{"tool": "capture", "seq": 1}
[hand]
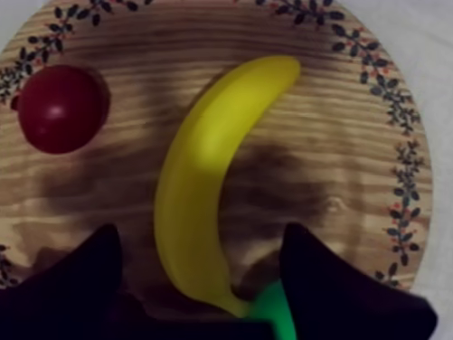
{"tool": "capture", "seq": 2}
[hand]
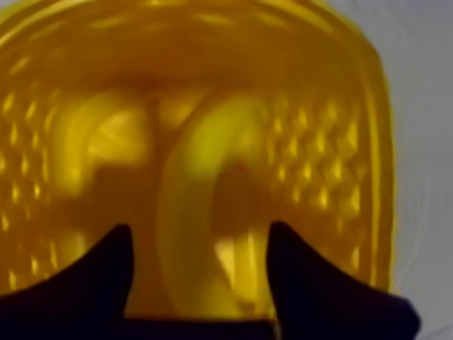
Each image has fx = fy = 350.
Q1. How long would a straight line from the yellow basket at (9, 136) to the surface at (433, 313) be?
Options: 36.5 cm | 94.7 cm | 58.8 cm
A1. 36.5 cm

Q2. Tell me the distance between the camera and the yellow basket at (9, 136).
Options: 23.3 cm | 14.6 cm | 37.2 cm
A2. 14.6 cm

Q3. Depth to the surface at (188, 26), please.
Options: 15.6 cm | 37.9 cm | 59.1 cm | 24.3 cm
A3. 15.6 cm

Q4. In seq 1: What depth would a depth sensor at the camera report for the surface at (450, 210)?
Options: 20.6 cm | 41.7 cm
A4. 20.6 cm

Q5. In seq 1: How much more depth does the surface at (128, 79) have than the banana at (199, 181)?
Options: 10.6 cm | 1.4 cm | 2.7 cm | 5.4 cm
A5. 2.7 cm

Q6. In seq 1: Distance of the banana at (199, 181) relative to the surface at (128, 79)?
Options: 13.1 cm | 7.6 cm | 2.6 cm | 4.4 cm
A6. 7.6 cm

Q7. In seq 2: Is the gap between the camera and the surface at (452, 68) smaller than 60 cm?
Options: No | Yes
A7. Yes

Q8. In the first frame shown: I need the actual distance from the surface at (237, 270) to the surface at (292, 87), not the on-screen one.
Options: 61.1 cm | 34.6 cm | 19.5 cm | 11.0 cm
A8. 11.0 cm

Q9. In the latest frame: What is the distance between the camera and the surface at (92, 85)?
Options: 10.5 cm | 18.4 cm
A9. 18.4 cm

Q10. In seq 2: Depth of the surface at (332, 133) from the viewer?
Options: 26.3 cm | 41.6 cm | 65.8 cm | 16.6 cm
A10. 16.6 cm

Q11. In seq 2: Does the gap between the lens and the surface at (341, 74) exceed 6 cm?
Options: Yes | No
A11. Yes

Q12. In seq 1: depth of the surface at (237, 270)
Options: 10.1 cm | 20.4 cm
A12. 20.4 cm

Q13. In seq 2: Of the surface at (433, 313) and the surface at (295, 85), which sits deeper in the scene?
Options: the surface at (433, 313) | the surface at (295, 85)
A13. the surface at (433, 313)

